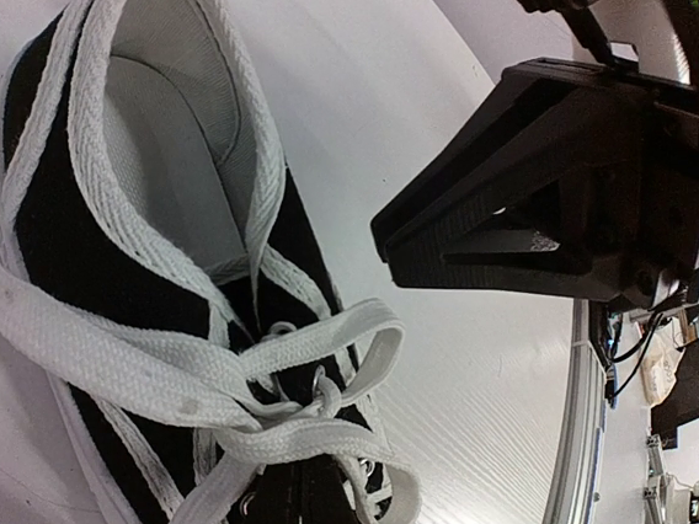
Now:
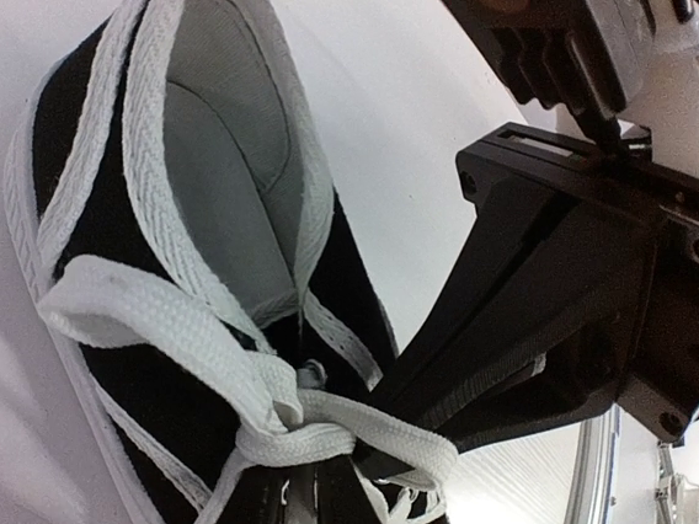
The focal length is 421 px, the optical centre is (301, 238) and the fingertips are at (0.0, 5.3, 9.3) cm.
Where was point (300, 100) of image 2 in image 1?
[247, 73]
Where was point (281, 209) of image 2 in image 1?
[235, 179]
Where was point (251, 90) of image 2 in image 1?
[204, 64]
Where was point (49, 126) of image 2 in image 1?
[17, 100]
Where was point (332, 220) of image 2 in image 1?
[285, 189]
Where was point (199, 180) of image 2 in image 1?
[161, 151]
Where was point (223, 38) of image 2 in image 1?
[178, 16]
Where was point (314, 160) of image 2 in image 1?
[264, 130]
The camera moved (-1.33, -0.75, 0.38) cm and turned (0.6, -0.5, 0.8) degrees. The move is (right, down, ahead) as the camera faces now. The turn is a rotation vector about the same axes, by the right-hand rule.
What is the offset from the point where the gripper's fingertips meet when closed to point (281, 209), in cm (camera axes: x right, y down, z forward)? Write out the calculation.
In image 1: (235, 179)
Lens distortion: small
Corrected for the turn = (235, 179) rotated by (-0.6, 0.5, -0.8) degrees = (238, 184)
Shift in x = 238 - 281 = -43 px
Pixels from centre = 238 - 301 = -63 px
Depth = (focal length * move right - pixels from centre * move ahead) / shift = (421 * (-1.33) - (-63) * 0.38) / (-43) = (-559.93 - (-23.94)) / (-43) = -535.99 / (-43) = 12.5 cm
Right of the camera = (x - centre x) * depth / focal length = (281 - 301) * 12.5 / 421 = -0.6 cm
Down from the camera = (y - centre y) * depth / focal length = (209 - 238) * 12.5 / 421 = -0.9 cm
From the fingertips = (right, down, depth) - fingertips = (-0.6, -0.9, 12.5) - (0.0, 5.3, 9.3) = (-0.6, -6.2, 3.2) cm
Between the fingers? no
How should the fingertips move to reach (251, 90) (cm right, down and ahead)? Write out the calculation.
In image 1: (204, 64)
Lens distortion: too large to triangulate
Depth by eye: about 10.2 cm
Right of the camera: about -1.3 cm
Down from the camera: about -3.8 cm
From the fingertips = (right, down, depth) - fingertips = (-1.3, -3.8, 10.2) - (0.0, 5.3, 9.3) = (-1.3, -9.1, 0.9) cm
Between the fingers? no
